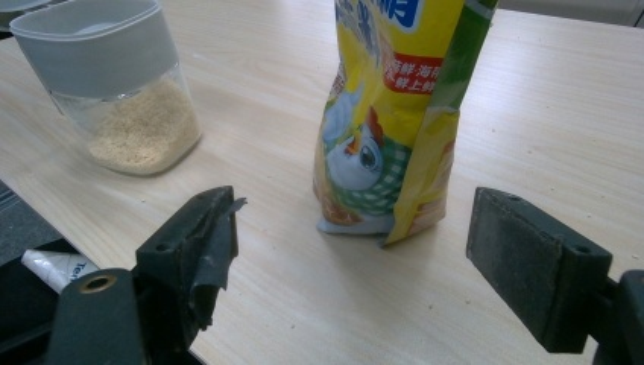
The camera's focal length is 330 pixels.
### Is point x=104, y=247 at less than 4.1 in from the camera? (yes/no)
No.

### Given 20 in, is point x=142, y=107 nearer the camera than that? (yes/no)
Yes.

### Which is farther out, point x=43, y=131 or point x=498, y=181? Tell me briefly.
My answer is point x=43, y=131.

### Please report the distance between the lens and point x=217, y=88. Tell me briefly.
13.5 in.

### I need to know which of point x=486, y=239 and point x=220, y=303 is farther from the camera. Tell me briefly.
Point x=220, y=303, by depth.

